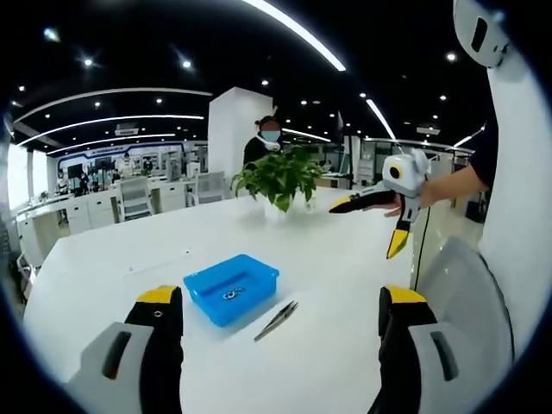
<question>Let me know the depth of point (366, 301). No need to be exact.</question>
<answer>~31cm</answer>
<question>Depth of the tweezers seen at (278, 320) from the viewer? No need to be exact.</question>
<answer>~28cm</answer>
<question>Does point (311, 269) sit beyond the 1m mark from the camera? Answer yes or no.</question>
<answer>no</answer>
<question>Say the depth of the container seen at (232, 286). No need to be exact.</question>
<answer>~37cm</answer>
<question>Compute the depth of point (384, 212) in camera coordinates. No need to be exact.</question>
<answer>~97cm</answer>
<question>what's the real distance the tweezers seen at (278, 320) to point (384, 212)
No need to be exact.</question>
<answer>~95cm</answer>
